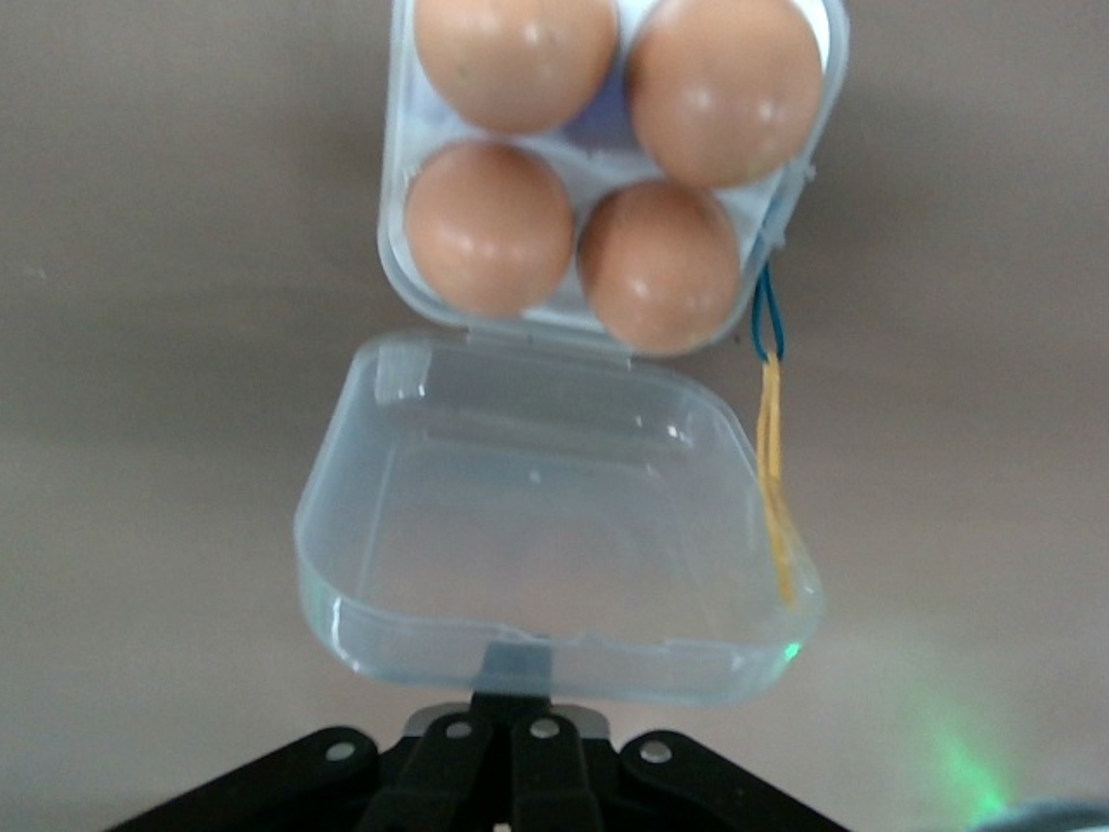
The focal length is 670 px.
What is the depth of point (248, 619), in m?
0.325
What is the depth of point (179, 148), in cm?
19.2
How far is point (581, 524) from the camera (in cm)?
23.4
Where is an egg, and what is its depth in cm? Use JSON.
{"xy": [661, 266], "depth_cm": 17.1}
